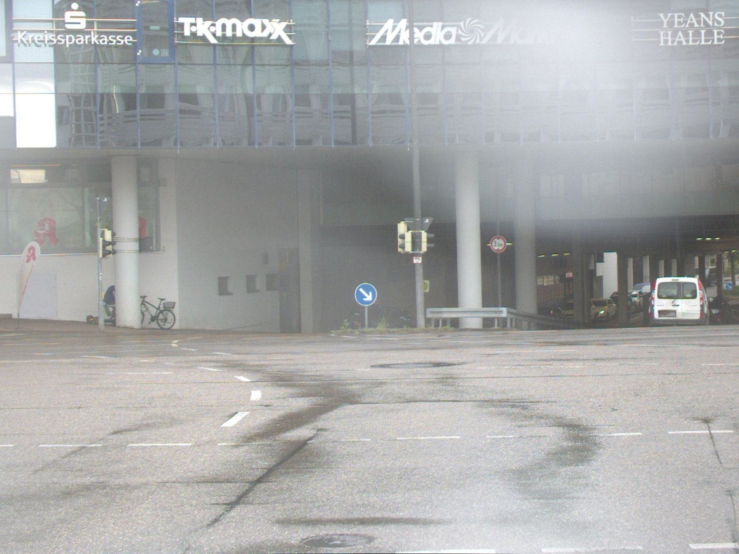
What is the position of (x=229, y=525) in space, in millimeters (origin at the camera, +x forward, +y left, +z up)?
(8286, 732, -1289)

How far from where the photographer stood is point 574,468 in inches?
411

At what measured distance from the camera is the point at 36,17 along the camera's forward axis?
46.3 metres

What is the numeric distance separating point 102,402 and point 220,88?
3253cm

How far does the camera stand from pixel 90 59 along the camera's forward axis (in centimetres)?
4706

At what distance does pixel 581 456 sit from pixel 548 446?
2.34ft

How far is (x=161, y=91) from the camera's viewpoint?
47438 mm

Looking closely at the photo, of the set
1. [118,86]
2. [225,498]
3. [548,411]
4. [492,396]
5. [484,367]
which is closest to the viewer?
[225,498]

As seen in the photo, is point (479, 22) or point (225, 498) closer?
point (225, 498)

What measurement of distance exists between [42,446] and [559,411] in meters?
4.74

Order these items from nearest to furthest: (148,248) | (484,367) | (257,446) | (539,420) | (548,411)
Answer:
(257,446), (539,420), (548,411), (484,367), (148,248)

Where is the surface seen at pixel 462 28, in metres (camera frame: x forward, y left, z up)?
(49.10, -2.87, 7.67)

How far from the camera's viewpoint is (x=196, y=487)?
9900 mm

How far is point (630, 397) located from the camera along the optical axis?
51.8 feet

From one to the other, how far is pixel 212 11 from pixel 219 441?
39.1 meters

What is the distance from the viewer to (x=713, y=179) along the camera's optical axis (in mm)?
58627

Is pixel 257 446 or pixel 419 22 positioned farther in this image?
pixel 419 22

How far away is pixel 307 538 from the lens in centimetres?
800

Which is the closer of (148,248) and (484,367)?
(484,367)

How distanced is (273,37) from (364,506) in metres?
40.7

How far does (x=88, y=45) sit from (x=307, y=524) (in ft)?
132

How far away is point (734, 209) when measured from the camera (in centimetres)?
5834

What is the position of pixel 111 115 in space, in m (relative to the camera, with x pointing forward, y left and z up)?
(46.97, 7.66, 4.76)
